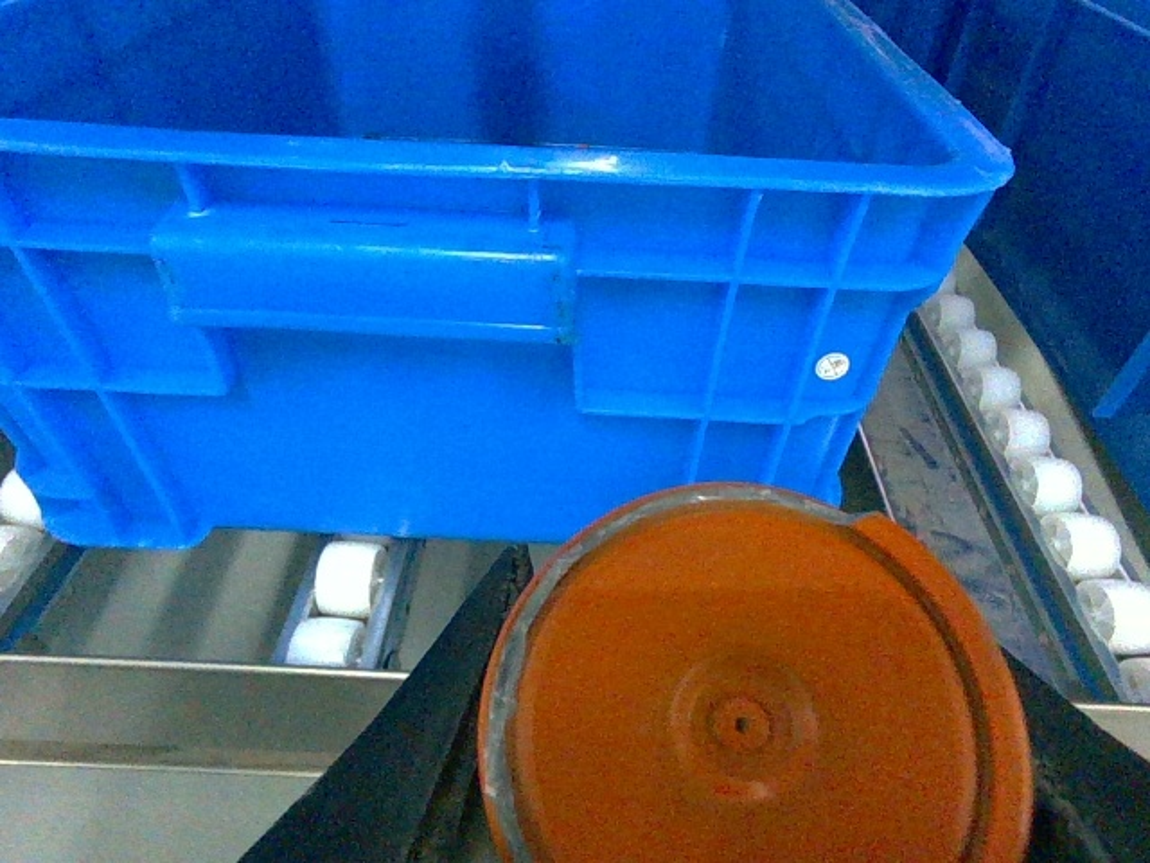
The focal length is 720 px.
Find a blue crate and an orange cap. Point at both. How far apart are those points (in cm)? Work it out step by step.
Blue crate: pixel (451, 270), depth ≈ 16.9 cm
Orange cap: pixel (755, 691), depth ≈ 6.4 cm
Difference in the image plane ≈ 7.9 cm
Depth difference = 16.9 − 6.4 = 10.5 cm
Distance = √(difference in the image plane² + depth difference²) = √(7.9² + 10.5²) = 13.1 cm
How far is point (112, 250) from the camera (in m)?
0.177
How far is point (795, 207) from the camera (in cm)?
17.4
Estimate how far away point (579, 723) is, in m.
0.064
